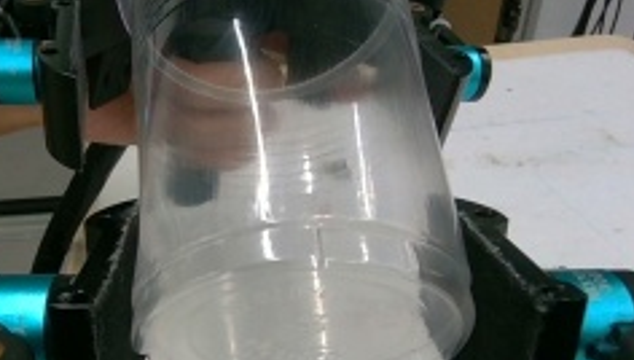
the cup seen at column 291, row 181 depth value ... 3.0 inches
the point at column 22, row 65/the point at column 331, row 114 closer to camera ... The point at column 331, row 114
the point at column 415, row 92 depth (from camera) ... 3.6 inches
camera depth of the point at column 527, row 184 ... 16.2 inches
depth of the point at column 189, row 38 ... 3.4 inches
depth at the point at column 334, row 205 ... 2.9 inches
